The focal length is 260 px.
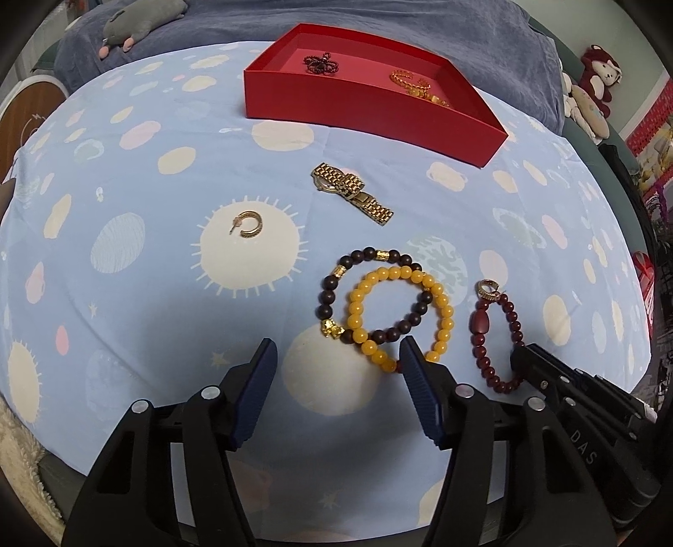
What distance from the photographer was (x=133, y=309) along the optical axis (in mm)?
114

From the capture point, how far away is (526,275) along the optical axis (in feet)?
0.577

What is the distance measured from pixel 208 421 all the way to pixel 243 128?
0.706ft

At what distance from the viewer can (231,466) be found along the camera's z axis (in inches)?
3.67

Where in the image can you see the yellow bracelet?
(398, 276)

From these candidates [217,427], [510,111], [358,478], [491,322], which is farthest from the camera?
[510,111]

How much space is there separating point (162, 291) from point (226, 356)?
54mm

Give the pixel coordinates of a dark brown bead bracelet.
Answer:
(328, 299)

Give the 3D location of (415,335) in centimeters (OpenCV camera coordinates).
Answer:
(4.4, 3.4, 13.9)

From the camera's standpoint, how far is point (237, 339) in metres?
0.122

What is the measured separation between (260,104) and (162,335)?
0.192 meters

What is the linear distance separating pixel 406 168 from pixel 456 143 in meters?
0.066

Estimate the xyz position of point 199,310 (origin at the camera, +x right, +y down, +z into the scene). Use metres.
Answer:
(-0.073, 0.019, 0.124)

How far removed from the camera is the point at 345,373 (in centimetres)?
12.5

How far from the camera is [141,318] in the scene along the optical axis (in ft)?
0.374

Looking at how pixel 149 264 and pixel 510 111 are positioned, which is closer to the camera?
pixel 149 264

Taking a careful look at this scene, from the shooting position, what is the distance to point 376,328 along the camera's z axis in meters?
0.137

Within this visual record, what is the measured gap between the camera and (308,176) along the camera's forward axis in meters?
0.174

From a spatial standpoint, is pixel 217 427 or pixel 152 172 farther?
pixel 152 172
